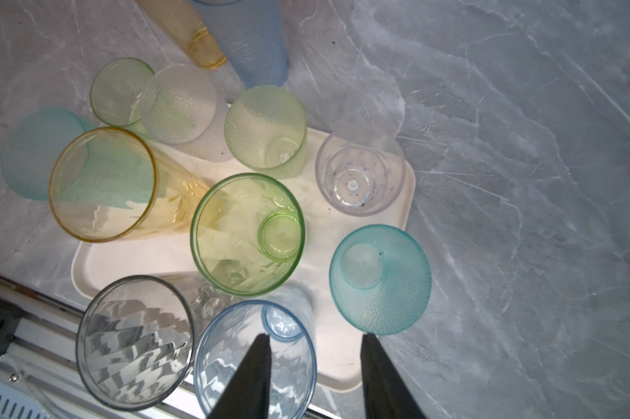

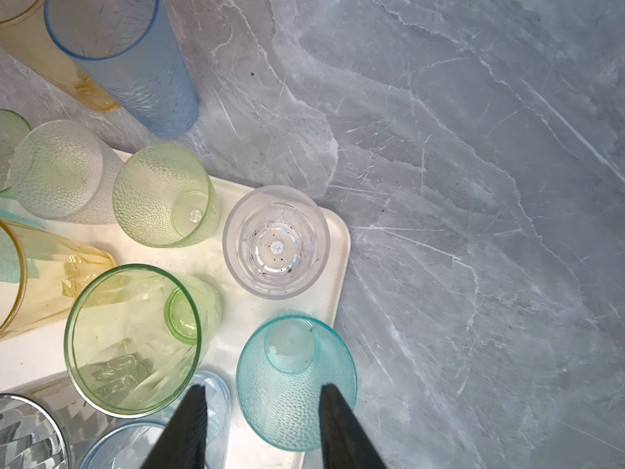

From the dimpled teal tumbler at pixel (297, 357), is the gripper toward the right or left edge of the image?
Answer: left
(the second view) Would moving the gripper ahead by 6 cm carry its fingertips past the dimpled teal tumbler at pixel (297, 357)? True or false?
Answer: false
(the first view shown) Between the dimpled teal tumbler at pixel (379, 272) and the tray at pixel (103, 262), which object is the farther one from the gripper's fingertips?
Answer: the tray
